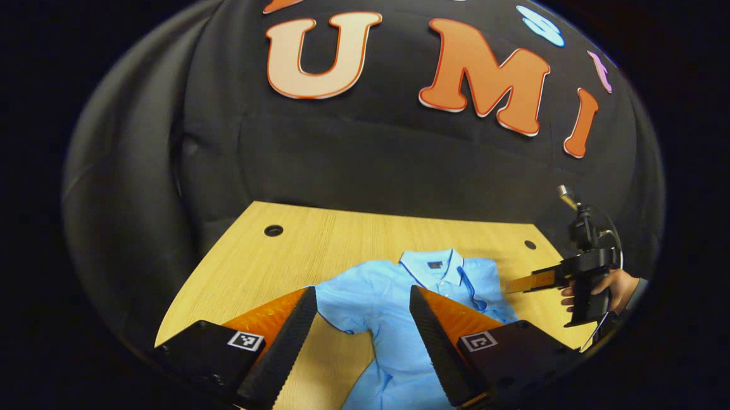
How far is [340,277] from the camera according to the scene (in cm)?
40.2

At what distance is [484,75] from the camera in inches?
13.28

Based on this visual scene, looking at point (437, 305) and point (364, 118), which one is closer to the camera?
point (437, 305)

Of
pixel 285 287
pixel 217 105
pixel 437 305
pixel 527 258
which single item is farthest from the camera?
pixel 527 258

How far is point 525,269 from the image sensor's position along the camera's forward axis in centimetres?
43.6

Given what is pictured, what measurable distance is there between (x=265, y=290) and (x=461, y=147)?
60.6 cm

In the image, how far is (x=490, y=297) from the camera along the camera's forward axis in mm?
348

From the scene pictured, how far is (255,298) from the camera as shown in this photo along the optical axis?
322 millimetres

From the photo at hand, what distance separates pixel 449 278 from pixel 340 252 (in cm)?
27.0

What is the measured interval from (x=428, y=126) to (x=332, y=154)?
266mm

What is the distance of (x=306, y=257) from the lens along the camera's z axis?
452 millimetres

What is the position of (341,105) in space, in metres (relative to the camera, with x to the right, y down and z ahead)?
(-0.057, -0.278, 0.441)

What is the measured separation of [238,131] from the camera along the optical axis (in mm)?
489

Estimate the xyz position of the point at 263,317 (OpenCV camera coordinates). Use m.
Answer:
(-0.060, 0.076, 0.091)

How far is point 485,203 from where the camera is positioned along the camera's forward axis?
594mm

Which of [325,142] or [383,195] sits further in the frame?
[383,195]

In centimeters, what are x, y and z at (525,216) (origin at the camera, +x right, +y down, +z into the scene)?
(63.4, 5.1, 61.7)

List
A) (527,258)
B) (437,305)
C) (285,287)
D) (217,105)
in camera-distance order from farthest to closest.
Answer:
1. (527,258)
2. (217,105)
3. (285,287)
4. (437,305)

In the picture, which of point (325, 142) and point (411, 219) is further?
point (411, 219)

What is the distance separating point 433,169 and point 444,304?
481 millimetres

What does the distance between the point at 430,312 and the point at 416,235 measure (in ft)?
1.552

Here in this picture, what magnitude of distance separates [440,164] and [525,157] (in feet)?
0.972

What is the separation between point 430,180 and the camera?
1.826ft
